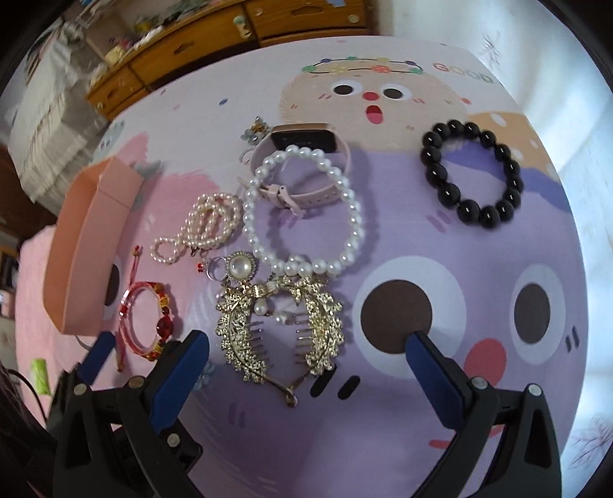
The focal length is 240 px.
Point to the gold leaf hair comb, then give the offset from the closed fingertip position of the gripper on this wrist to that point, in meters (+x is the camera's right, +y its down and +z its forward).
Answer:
(279, 329), offset (-0.017, 0.000, -0.001)

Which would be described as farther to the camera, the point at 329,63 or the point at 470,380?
the point at 329,63

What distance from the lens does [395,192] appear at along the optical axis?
135 mm

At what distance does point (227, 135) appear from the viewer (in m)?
0.179

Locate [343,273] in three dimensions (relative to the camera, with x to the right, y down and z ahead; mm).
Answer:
(20, 5, 130)

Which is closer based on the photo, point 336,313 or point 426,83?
point 336,313

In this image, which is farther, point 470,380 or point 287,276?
point 287,276

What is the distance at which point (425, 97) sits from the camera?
6.01 inches

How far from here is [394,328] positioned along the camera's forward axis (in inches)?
4.59

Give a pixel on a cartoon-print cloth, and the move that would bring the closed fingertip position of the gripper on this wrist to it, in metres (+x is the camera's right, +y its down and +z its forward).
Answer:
(441, 237), offset (0.078, -0.052, -0.006)

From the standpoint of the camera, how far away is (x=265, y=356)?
0.412 ft

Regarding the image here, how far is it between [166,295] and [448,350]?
7.35 inches

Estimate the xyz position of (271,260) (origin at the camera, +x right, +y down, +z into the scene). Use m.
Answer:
(-0.020, -0.002, 0.125)

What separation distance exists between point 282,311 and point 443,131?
16.4cm

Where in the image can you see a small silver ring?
(214, 268)

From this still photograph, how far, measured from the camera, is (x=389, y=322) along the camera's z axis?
0.118 metres

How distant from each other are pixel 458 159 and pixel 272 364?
0.611 ft

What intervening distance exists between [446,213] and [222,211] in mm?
148

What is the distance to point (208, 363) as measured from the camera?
131 mm

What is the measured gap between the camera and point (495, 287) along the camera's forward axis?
0.108 m
